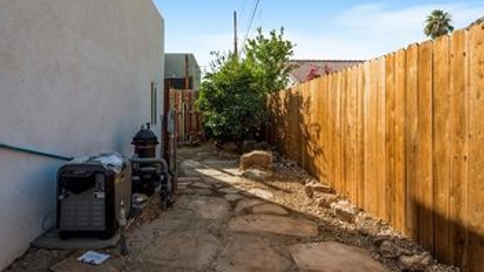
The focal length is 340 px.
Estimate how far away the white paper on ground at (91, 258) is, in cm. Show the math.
Edge pixels: (77, 258), (110, 256)
Actual size ≈ 29.1 cm
Apparent size = √((110 − 77)² + (258 − 256)²) = 33 px
Distance from the camera = focal length × actual size / apparent size = 340 × 29.1 / 33 = 299.8 cm
